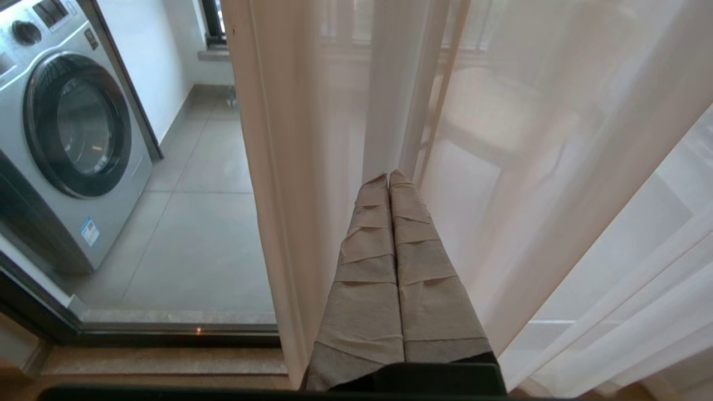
1. Pixel x=189, y=106 is how far from the camera (feet)?
6.3 feet from the camera.
2. Pixel x=171, y=268 is how far from the camera (feet)?
4.4 feet from the camera.
3. Pixel x=156, y=203 is how far from the camera (feet)?
5.0 feet from the camera.
4. Pixel x=149, y=323 is how far from the camera (feet)?
3.8 feet from the camera.
5. Pixel x=66, y=163 is how far from the camera (feet)?
3.5 feet from the camera.
6. Pixel x=228, y=309 is how far from the camera (feet)?
4.1 feet from the camera.
7. What's the depth of pixel x=194, y=67 in this frame (feet)?
The depth is 6.3 feet.
